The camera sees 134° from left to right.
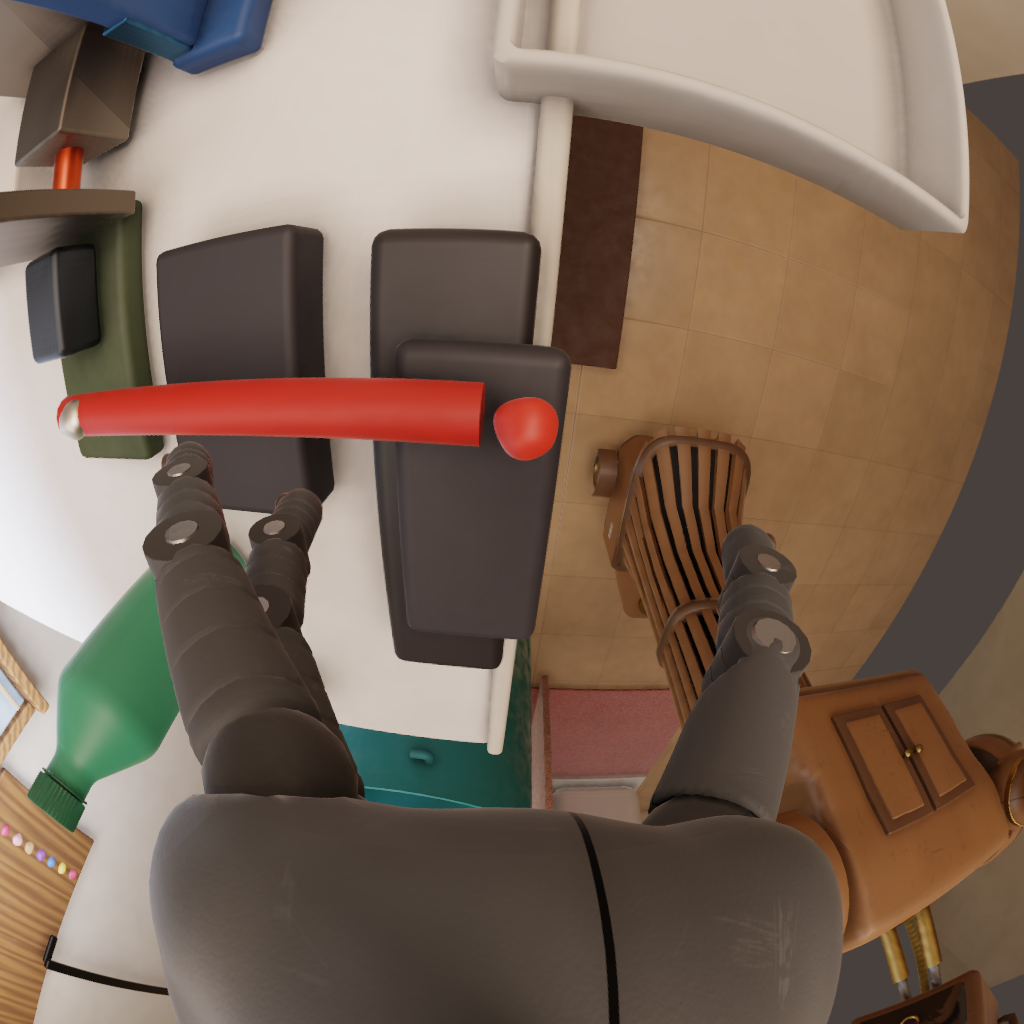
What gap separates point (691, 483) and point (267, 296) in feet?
3.248

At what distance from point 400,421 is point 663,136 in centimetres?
127.1

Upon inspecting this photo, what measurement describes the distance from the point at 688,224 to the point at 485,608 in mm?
1210

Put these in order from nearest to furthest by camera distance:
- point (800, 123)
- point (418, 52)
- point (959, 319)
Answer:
point (800, 123), point (418, 52), point (959, 319)

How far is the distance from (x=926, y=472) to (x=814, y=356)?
90.2 centimetres

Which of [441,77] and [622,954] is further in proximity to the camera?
[441,77]

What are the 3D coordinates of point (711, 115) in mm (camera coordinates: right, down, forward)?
(117, -232, 161)

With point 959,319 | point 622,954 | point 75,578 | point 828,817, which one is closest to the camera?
point 622,954

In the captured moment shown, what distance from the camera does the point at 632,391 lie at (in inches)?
48.02

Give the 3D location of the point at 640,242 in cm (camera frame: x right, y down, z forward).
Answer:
(35.1, -73.6, 100.2)

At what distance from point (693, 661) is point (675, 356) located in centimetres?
86.2

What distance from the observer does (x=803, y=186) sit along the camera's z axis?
2.778 ft

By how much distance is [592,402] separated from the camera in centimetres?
124.2

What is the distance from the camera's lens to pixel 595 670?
5.981ft

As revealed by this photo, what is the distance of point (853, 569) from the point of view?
60.59 inches

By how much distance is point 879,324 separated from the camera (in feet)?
3.375

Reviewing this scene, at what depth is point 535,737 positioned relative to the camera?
181.1 centimetres

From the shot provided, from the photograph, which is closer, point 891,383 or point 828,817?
point 828,817

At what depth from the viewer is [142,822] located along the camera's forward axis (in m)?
1.190

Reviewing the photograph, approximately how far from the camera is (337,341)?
0.273 metres

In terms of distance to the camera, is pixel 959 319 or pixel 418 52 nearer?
pixel 418 52

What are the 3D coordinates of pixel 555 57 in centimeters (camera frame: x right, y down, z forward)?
(2.2, -23.2, 13.5)

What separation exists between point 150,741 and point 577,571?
1.429m
